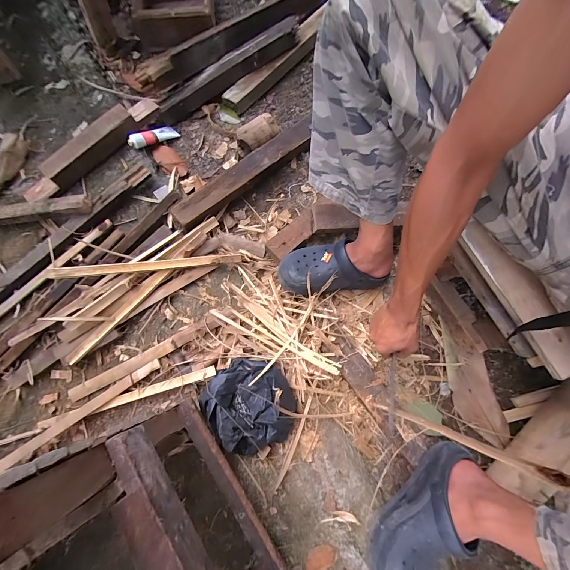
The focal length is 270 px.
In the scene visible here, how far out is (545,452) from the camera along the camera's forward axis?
1.755ft

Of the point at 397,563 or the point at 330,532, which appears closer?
the point at 397,563

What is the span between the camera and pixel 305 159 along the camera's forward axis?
2.532ft

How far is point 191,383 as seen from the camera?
0.562 m

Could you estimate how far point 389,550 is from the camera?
45.2 centimetres

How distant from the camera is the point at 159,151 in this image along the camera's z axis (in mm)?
739

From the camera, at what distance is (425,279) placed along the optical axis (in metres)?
0.409

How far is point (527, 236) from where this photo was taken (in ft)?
1.161

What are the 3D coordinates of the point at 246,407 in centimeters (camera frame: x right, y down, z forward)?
(-7.8, 24.8, 55.1)

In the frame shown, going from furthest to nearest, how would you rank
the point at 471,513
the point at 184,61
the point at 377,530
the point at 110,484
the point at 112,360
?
the point at 184,61, the point at 112,360, the point at 377,530, the point at 471,513, the point at 110,484

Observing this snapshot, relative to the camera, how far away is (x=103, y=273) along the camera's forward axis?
1.870 ft

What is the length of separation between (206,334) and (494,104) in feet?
1.912

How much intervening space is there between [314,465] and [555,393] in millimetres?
561

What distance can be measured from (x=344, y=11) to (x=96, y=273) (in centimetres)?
60.0

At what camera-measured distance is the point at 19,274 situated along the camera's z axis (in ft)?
2.083

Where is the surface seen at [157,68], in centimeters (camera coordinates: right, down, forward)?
(-32.1, -54.6, 68.8)

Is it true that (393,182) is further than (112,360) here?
No

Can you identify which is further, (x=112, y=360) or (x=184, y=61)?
(x=184, y=61)

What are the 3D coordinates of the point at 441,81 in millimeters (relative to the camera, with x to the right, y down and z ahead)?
(188, -244, 327)

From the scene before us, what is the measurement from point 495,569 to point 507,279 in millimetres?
609

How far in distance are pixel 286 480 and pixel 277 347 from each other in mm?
264

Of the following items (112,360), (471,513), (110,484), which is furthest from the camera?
(112,360)

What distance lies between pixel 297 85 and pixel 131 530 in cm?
106.2
